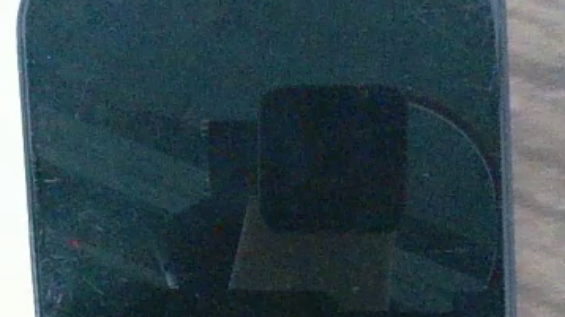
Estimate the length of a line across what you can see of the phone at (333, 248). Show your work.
Physical span ≈ 7.0 cm
Edges: (33, 260), (511, 242)
Span in the image = √((511 - 33)² + (260 - 242)²) = 478 px
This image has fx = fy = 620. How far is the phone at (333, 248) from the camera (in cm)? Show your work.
Distance from the camera = focal length · physical span / span in the image = 620 · 7.0 / 478 = 9.1 cm
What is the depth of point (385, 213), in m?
0.088
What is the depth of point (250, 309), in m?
0.090
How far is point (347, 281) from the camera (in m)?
0.089
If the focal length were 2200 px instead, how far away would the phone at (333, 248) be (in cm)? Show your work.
Distance from the camera = focal length · physical span / span in the image = 2200 · 7.0 / 478 = 32.2 cm
